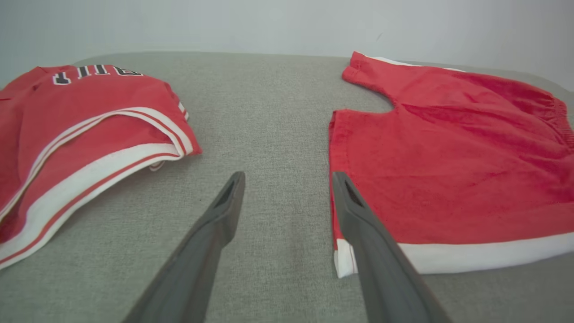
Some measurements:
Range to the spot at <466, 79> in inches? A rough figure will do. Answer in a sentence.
In this image, the depth of the spot at <466, 79> is roughly 12 inches.
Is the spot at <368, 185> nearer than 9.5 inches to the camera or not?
Yes
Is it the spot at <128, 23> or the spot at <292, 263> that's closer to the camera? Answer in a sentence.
Of the spot at <292, 263> and the spot at <128, 23>, the one nearer the lens is the spot at <292, 263>.
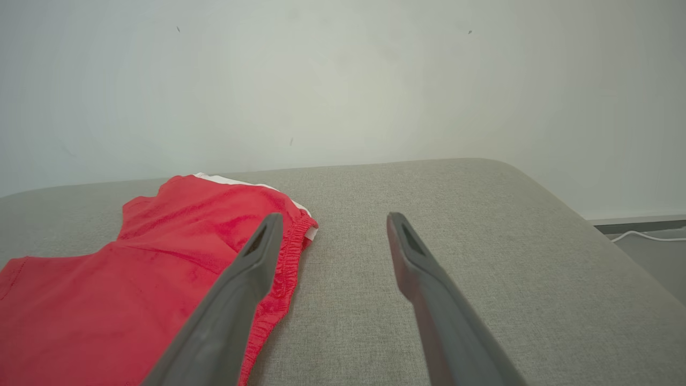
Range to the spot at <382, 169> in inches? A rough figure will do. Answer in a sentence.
In this image, the depth of the spot at <382, 169> is roughly 17 inches.
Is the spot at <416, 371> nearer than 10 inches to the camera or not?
Yes
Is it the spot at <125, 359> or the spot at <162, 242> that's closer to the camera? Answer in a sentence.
Of the spot at <162, 242> and the spot at <125, 359>, the one nearer the lens is the spot at <125, 359>.
